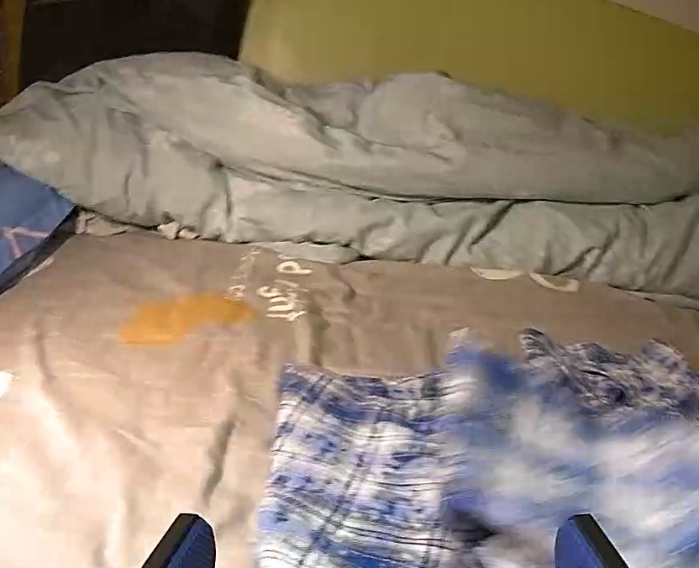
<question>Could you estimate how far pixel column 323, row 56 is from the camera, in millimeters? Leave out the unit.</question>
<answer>980</answer>
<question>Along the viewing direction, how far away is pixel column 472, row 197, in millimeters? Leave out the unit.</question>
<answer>683</answer>
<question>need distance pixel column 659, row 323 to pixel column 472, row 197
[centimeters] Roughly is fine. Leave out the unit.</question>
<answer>30</answer>
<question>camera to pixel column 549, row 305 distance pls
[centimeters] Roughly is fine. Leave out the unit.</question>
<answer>60</answer>
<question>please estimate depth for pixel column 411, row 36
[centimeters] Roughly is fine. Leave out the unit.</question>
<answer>96</answer>
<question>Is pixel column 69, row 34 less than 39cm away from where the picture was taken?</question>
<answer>Nope</answer>
